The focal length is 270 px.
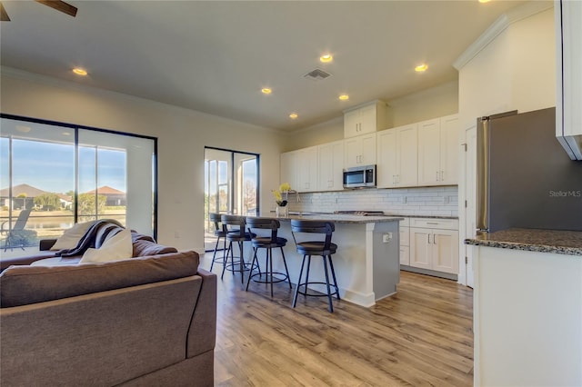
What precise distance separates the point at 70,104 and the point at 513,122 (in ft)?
18.8

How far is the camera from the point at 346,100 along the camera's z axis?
5125 mm

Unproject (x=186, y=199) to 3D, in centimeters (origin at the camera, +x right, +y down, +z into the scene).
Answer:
(-216, 12, 564)

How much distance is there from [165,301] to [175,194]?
14.4ft

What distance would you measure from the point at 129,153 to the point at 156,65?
2083 millimetres

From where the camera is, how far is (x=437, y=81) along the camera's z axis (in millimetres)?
4348

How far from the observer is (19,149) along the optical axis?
4.12 m

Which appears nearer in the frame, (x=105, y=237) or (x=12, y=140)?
(x=105, y=237)

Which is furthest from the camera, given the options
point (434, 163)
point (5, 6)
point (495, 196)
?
point (434, 163)

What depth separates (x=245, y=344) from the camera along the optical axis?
7.06ft

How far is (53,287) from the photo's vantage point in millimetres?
1217

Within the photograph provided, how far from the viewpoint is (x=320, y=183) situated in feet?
20.6

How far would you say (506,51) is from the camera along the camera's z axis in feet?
9.51

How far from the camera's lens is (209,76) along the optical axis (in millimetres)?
4141

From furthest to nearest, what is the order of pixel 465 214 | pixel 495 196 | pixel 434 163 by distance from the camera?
pixel 434 163 > pixel 465 214 > pixel 495 196

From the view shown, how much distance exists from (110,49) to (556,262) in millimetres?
4515

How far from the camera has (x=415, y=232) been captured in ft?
14.4

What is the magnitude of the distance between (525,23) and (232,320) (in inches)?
162

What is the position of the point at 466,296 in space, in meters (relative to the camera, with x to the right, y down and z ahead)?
(2.06, 1.21, 3.21)

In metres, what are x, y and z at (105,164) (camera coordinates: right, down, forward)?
(-3.35, -0.52, 4.93)

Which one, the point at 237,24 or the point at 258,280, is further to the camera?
the point at 258,280

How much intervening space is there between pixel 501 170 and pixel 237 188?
18.7ft

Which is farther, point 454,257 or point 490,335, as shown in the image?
point 454,257
